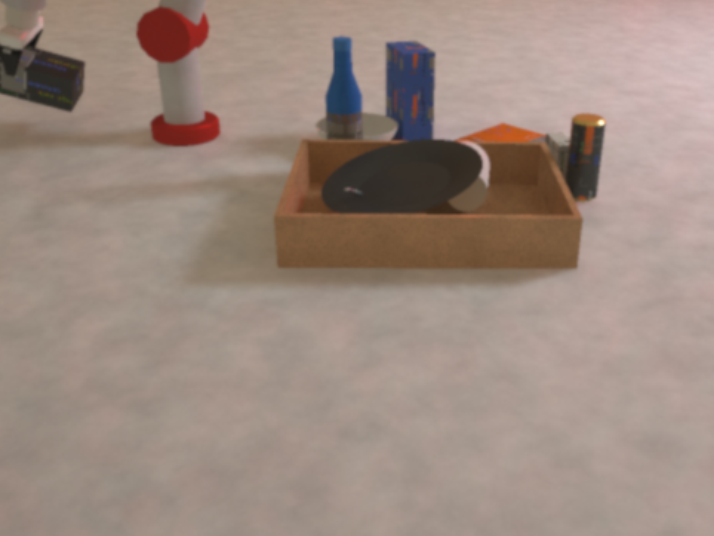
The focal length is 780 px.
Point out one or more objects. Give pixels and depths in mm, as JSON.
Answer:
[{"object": "bottle", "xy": [344, 96], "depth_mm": 1244}, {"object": "plate", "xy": [403, 178], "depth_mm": 1155}, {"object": "box", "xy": [411, 89], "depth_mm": 1396}]

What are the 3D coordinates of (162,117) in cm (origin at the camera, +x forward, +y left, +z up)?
(151.0, 36.7, 28.6)

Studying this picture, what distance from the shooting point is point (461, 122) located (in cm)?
158.6

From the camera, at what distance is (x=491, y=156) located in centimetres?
125.4

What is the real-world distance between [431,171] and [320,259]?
240 mm

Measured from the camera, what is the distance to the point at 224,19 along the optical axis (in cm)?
254.4

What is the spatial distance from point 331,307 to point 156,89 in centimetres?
106.1

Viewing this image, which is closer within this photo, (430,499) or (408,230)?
(430,499)

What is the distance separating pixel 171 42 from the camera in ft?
4.539

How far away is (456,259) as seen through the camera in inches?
40.28

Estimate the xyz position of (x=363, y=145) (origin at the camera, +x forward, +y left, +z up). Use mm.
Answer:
(1259, -11, 199)

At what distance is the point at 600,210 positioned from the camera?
3.882 feet

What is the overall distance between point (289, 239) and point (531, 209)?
0.397 meters

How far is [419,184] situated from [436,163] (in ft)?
0.211

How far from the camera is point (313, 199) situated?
1.236 m

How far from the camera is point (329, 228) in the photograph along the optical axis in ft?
3.320
